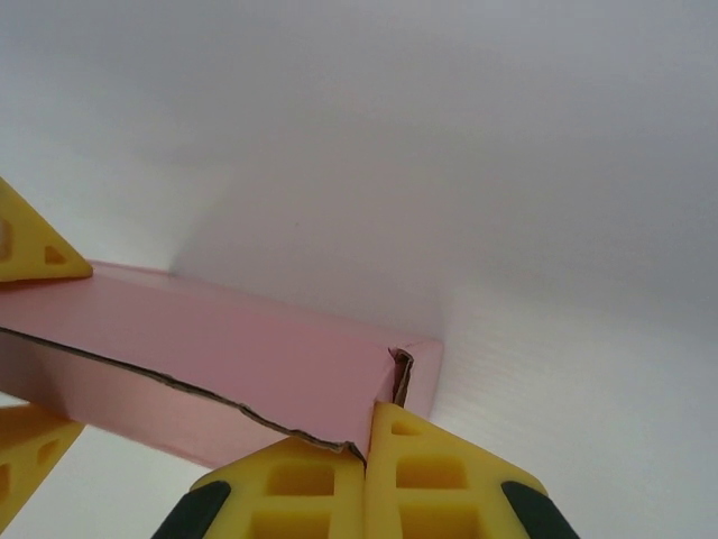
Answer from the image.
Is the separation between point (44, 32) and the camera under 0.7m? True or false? true
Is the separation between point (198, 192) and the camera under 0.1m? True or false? false
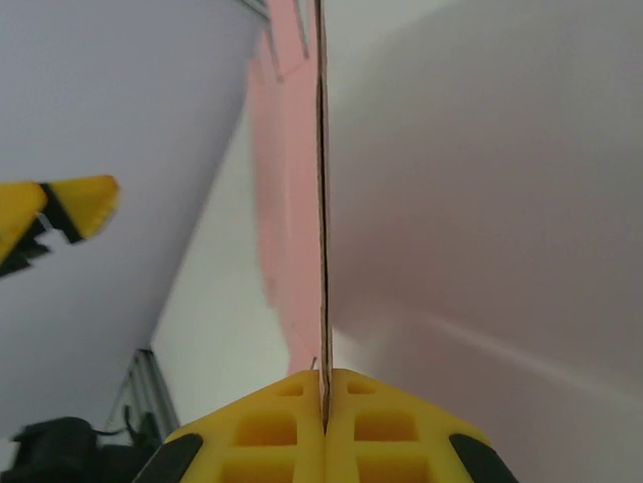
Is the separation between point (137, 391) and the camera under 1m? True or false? true
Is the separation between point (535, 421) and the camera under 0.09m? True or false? false
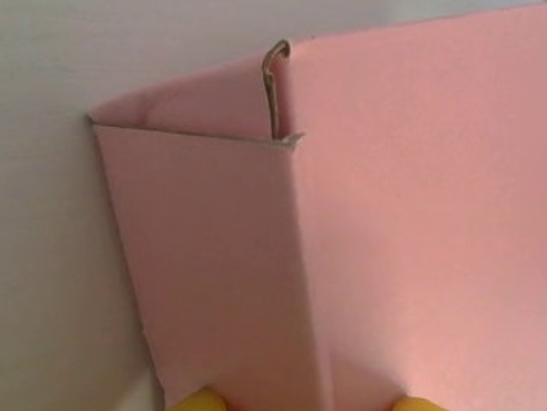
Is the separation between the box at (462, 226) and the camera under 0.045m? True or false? false
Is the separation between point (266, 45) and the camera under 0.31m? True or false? true
